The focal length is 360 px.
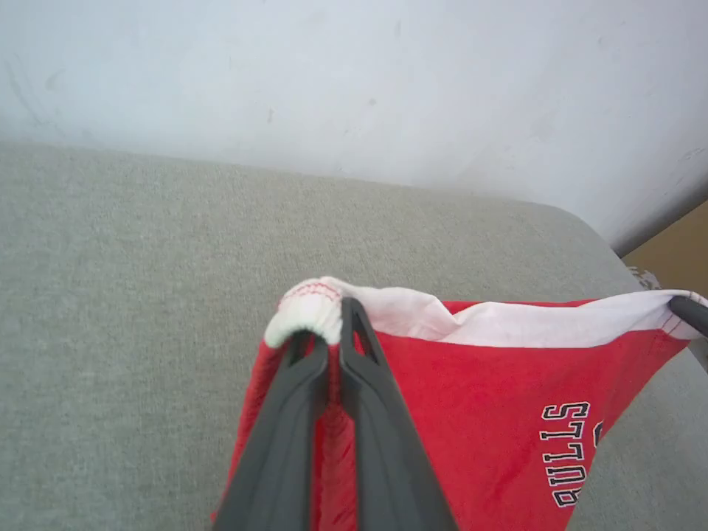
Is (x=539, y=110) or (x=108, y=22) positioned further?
(x=539, y=110)

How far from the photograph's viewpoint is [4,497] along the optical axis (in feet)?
0.495

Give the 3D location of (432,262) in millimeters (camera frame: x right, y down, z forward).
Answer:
(76, -3, 361)

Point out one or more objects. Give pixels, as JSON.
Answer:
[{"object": "garment", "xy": [490, 399]}]

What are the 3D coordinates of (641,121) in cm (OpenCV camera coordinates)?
(50.4, -25.3, 62.7)

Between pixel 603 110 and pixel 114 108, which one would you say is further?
pixel 603 110

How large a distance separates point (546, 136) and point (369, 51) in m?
0.360

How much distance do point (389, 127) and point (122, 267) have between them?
394mm

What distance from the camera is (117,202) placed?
0.277 meters

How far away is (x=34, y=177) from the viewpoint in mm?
267

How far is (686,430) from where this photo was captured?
36.5 centimetres

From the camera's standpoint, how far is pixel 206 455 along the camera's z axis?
0.190 m

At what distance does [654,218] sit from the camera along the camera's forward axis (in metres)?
0.960

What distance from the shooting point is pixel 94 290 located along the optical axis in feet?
0.726

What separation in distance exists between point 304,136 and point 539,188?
1.613 ft

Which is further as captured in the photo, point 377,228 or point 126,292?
point 377,228

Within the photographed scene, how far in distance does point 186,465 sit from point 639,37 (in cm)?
69.9

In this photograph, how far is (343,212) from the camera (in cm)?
36.8
